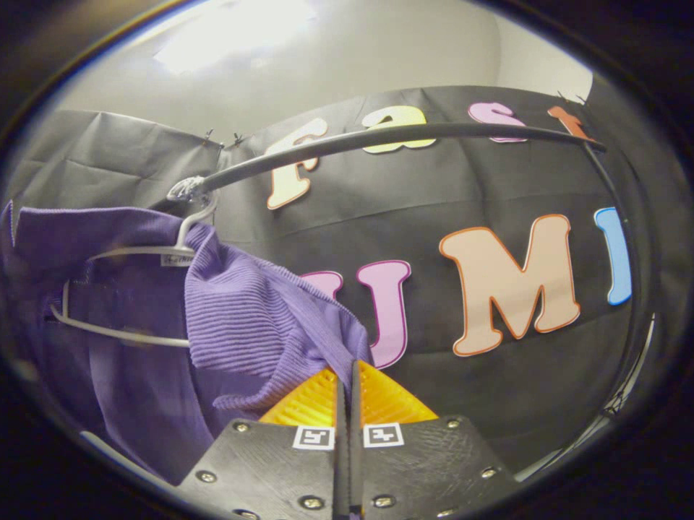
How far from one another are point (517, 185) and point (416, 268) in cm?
36.5

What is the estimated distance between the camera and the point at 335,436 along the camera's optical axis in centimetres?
6.0

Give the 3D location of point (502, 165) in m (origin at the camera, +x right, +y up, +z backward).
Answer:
(0.408, 0.285, -0.455)

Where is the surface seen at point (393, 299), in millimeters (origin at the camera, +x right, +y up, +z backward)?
(102, -98, -490)

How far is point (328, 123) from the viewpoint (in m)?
0.71

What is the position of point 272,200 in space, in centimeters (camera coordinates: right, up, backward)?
(-24.5, 22.3, -70.5)

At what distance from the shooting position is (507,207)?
428mm

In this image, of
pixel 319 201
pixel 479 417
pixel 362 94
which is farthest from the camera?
pixel 362 94

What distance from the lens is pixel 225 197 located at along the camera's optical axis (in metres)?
0.79

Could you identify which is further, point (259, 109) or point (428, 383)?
point (259, 109)

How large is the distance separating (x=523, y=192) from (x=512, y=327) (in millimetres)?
364

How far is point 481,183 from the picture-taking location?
46.7 centimetres

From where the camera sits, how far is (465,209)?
0.47 meters

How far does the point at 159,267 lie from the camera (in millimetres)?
175

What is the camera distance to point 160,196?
0.58 meters

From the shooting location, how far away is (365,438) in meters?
0.06

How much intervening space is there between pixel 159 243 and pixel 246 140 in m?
1.00

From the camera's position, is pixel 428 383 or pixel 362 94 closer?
pixel 428 383

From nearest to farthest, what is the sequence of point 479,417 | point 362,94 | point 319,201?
point 479,417 < point 319,201 < point 362,94

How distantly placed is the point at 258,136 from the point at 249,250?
25.22 inches

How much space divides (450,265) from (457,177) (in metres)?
0.26

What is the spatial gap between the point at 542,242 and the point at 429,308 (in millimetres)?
321

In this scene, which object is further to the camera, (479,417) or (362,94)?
(362,94)
